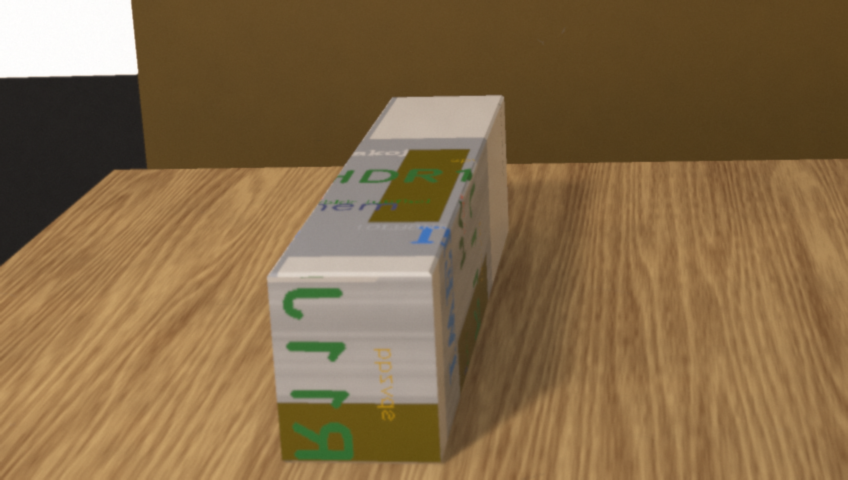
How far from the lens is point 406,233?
1.305 feet

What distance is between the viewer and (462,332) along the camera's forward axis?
42.4 cm

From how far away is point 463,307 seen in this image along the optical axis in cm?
42.7

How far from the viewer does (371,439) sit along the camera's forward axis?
1.254ft

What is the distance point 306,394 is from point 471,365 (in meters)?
0.072

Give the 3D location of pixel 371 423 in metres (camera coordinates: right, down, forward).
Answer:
(-0.012, 0.042, 0.381)

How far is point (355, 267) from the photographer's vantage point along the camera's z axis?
1.228 ft

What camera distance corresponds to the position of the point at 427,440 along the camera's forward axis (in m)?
0.380

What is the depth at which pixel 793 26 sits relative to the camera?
69.2cm

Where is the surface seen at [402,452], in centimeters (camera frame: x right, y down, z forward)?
(-0.5, 4.9, 38.2)

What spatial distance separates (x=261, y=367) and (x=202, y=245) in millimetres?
120

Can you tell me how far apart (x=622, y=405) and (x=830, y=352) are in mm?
65

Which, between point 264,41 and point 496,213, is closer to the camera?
point 496,213

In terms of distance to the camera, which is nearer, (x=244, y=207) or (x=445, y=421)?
(x=445, y=421)

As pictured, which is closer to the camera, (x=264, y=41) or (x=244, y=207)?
(x=244, y=207)

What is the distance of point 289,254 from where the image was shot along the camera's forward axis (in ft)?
1.267
